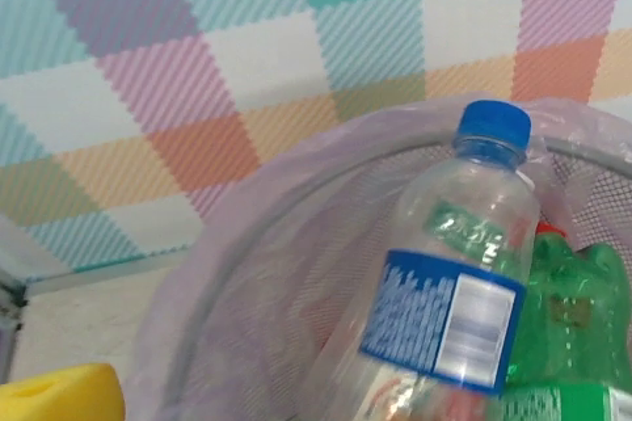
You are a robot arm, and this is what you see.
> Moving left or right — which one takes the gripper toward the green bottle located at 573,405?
right
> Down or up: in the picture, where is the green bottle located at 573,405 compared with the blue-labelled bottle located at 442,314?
down
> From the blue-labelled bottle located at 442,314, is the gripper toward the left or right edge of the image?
left
